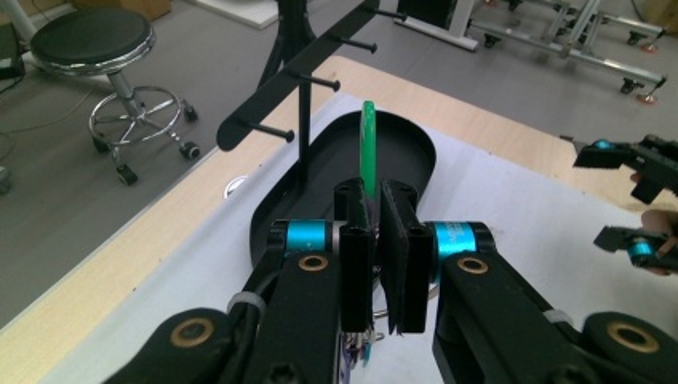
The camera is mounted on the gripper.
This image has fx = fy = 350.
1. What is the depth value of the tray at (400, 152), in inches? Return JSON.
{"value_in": 19.0}
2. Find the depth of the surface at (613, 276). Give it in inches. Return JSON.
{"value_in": 15.1}
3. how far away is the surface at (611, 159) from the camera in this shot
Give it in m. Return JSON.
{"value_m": 0.321}
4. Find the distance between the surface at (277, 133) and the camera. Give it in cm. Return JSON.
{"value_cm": 23.0}
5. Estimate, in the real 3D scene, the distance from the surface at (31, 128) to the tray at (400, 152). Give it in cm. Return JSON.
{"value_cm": 160.3}
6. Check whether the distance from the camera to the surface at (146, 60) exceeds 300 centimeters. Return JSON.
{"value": false}
